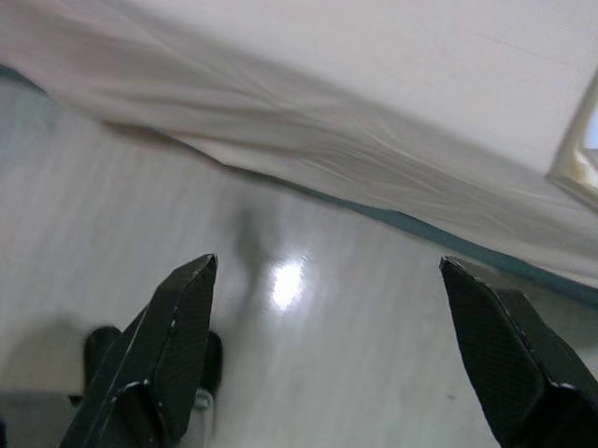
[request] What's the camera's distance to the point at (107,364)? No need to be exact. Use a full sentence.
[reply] The distance from the camera to the point at (107,364) is 7cm.
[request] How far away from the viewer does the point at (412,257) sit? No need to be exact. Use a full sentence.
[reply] The z-distance from the camera to the point at (412,257) is 65cm.
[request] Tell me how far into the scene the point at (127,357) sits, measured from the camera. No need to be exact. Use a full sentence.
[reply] The image puts the point at (127,357) at a depth of 7cm.
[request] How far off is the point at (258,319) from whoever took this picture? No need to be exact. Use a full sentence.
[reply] The camera sees the point at (258,319) at a depth of 64cm.
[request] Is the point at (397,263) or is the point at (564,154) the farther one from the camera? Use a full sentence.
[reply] Checking the point at (397,263) against the point at (564,154), the farther from the camera turns out to be the point at (397,263).
